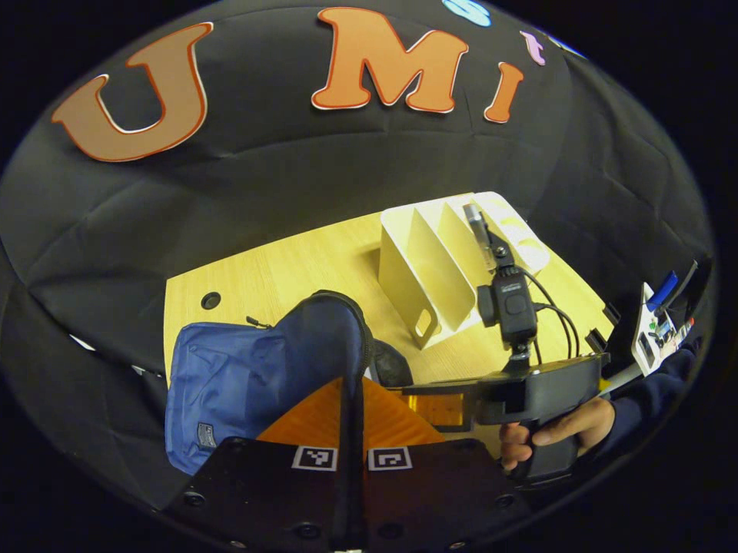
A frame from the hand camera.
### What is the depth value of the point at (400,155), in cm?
The camera is 59.5 cm from the point at (400,155).

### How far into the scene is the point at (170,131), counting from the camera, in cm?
Estimated at 24.5 cm.

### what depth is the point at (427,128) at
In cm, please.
Around 51.0 cm.

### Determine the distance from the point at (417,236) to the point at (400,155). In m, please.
Just about 0.288 m.

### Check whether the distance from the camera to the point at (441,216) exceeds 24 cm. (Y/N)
Y

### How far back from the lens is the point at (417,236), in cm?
51.7 cm or so.

